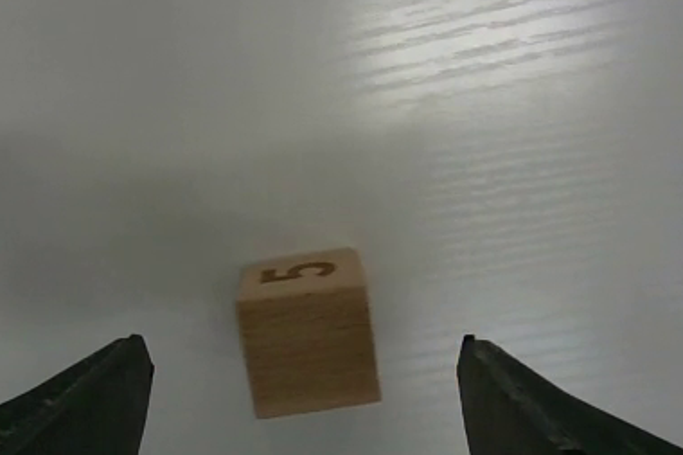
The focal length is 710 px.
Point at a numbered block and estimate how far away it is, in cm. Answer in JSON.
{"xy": [302, 304], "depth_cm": 15.5}
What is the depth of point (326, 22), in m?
0.16
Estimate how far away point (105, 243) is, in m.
0.18
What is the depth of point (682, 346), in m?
0.19
